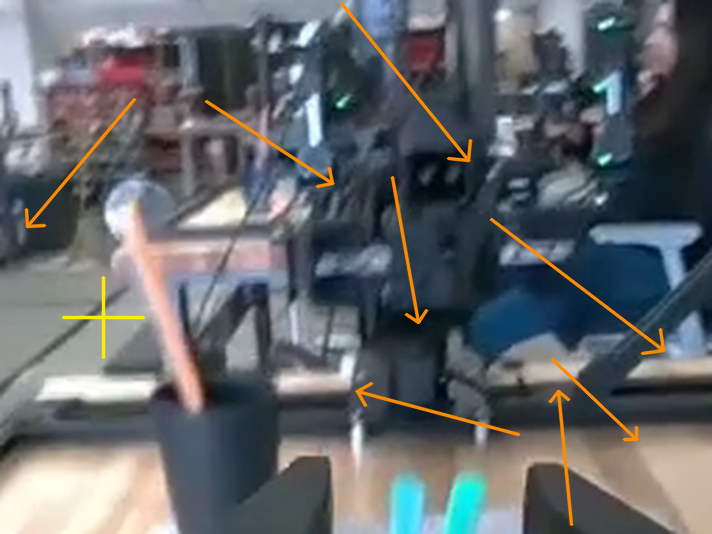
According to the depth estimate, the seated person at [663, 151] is 2.2 m from the camera.
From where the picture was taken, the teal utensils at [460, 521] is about 0.4 m away.
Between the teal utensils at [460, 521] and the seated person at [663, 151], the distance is 1.9 m.
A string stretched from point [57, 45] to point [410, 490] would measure 4.8 m.
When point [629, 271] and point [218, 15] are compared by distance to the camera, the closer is point [629, 271].
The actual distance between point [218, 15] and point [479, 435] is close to 4.3 m.
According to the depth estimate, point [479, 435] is 0.8 m from the camera.
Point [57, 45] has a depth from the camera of 4.8 m.
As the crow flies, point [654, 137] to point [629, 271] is 0.3 m.
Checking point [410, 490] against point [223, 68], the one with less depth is point [410, 490].
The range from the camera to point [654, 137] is 2.2 m.
